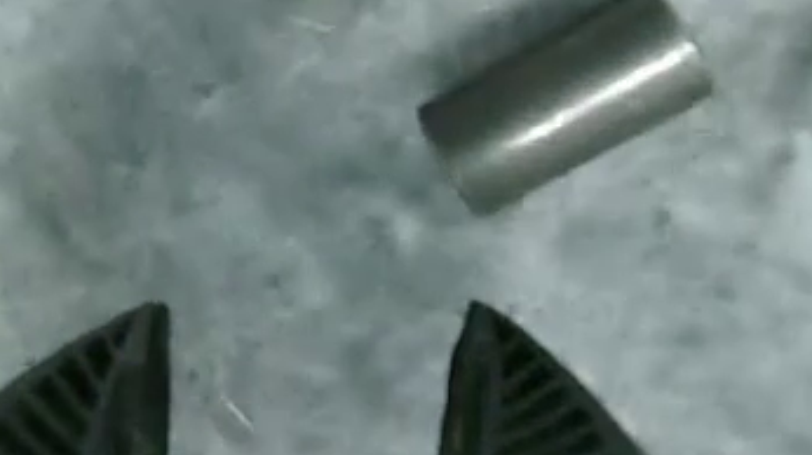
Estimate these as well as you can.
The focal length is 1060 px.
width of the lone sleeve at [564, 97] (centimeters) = 1.8
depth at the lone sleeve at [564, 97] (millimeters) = 136
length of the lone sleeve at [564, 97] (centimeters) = 3.4
